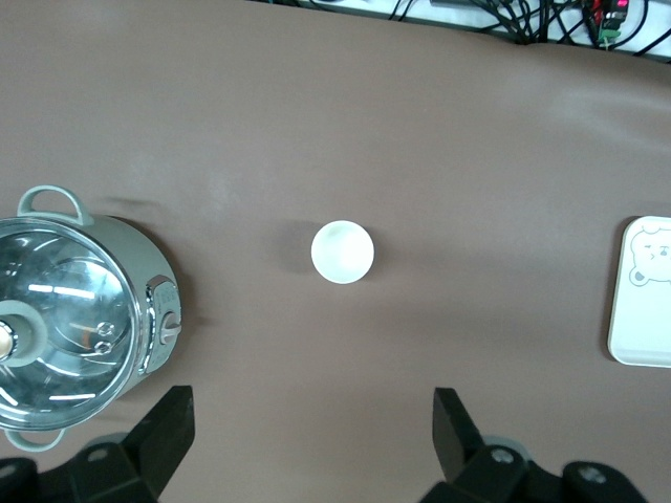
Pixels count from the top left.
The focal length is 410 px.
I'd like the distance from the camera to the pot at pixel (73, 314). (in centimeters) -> The pot at pixel (73, 314) sits about 52 centimeters away.
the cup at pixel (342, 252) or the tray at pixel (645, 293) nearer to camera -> The cup is nearer the lens.
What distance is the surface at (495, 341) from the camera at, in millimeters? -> That's 600 millimeters.
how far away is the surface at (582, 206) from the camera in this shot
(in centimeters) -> I'd say 59 centimeters.
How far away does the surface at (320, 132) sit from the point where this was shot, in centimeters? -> 57 centimeters.
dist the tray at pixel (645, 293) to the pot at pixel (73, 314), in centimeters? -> Somewhere around 80 centimeters.
